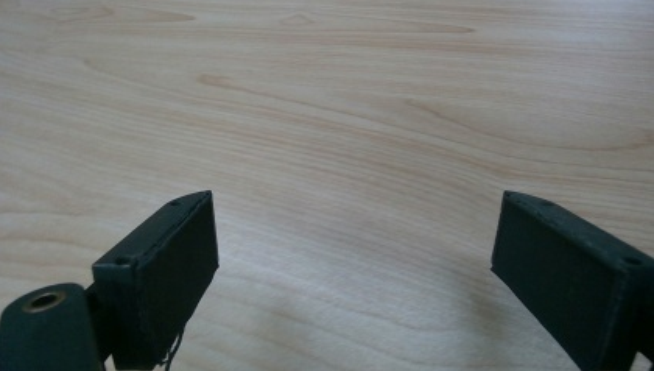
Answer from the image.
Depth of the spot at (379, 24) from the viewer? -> Around 19.4 cm.
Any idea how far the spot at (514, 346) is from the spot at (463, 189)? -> Around 5.7 cm.
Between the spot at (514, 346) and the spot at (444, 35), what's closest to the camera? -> The spot at (514, 346).
